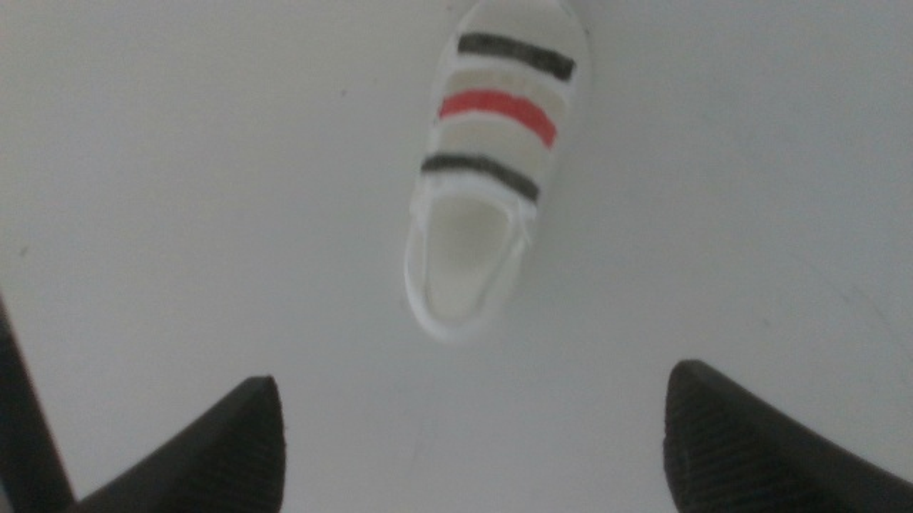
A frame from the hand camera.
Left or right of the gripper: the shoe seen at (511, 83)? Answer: Right
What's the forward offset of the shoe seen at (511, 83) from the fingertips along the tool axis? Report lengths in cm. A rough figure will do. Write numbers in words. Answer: Thirteen centimetres
